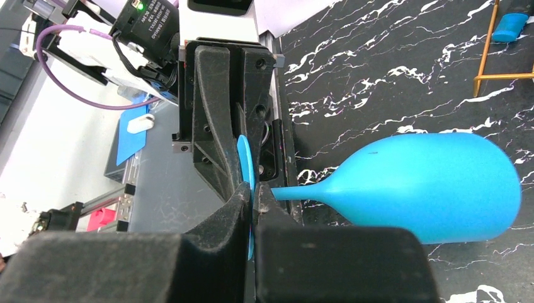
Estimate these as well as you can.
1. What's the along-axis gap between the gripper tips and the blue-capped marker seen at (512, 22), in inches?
10.6 in.
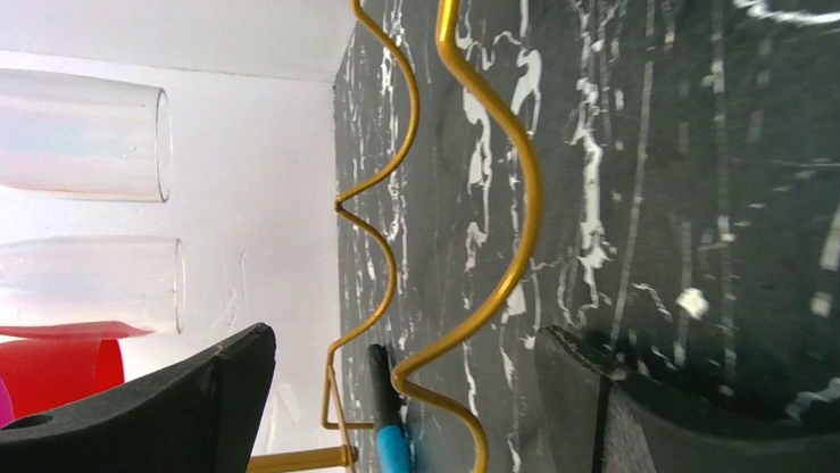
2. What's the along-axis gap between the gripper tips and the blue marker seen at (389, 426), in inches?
2.1 in.
